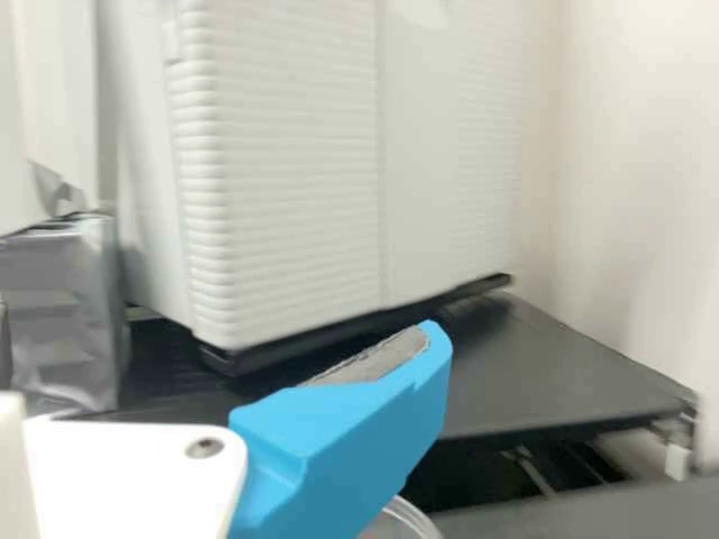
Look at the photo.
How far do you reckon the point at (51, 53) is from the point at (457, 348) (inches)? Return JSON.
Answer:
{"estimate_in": 15.5}
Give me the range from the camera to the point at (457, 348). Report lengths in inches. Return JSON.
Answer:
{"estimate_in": 14.8}
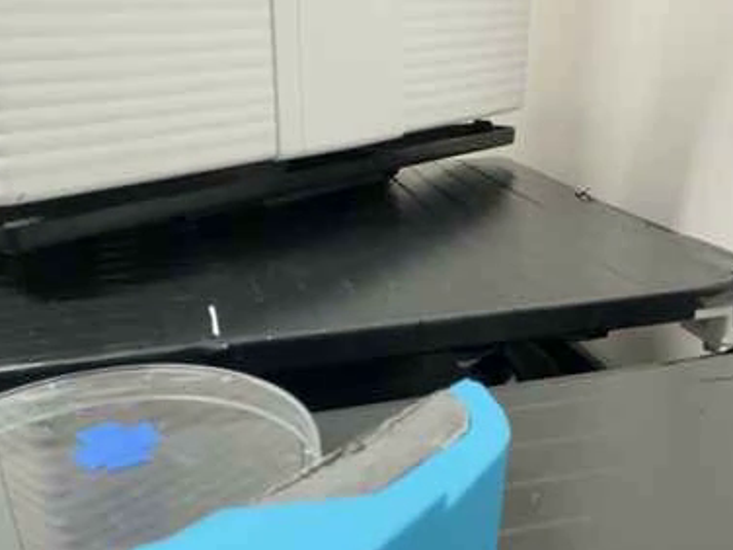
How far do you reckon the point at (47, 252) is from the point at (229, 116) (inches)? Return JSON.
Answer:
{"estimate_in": 4.0}
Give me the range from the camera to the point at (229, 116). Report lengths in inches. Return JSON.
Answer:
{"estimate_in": 13.7}
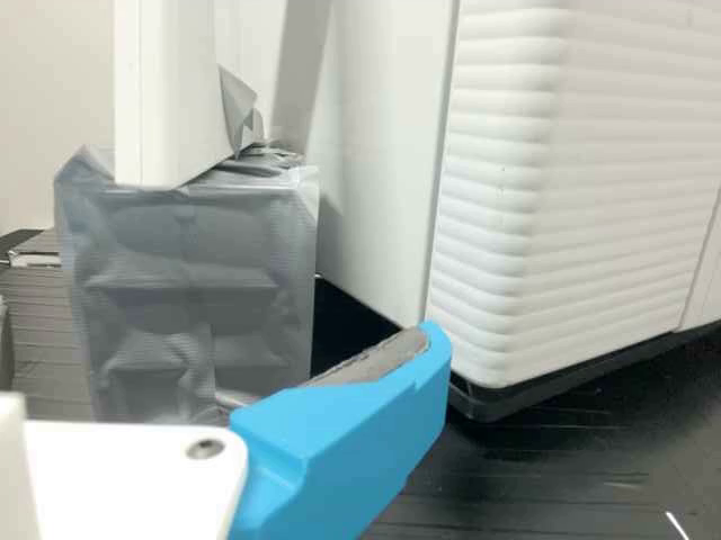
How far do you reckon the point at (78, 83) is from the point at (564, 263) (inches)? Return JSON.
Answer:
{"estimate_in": 32.2}
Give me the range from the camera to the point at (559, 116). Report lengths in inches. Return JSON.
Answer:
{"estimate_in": 6.1}
